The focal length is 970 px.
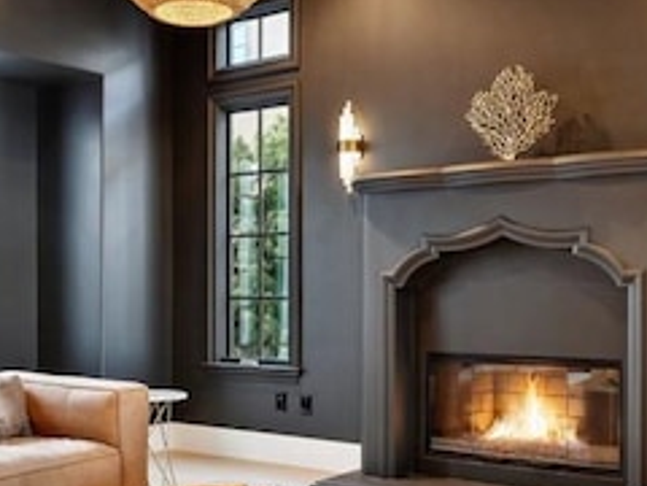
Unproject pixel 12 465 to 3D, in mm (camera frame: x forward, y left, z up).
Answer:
(3948, 1324, -951)

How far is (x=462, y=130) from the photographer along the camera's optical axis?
5786 millimetres

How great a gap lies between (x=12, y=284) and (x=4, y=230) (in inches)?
15.1

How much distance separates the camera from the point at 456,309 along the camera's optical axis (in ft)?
18.9

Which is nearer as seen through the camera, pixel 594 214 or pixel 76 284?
pixel 594 214

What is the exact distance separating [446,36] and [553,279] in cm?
152

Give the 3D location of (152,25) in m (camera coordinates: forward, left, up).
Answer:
(6.80, 1.21, 1.52)

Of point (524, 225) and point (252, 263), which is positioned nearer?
point (524, 225)

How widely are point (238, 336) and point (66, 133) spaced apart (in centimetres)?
187

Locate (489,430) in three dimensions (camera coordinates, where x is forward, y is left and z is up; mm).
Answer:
(5782, -925, -1084)

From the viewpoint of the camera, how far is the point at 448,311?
5776 millimetres

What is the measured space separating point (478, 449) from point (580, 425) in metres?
0.58

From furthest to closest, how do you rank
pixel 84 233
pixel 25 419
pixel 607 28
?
1. pixel 84 233
2. pixel 607 28
3. pixel 25 419

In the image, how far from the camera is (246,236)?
6.62 m

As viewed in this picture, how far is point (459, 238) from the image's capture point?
18.1 feet

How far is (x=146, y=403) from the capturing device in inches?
185

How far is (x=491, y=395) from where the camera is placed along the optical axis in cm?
578

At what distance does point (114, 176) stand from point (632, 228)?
3249mm

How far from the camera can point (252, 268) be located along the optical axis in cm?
660

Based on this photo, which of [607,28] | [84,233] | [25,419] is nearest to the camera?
[25,419]

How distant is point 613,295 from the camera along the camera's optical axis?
210 inches

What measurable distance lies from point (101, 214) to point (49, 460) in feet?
8.79

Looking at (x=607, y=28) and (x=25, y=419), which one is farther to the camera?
(x=607, y=28)
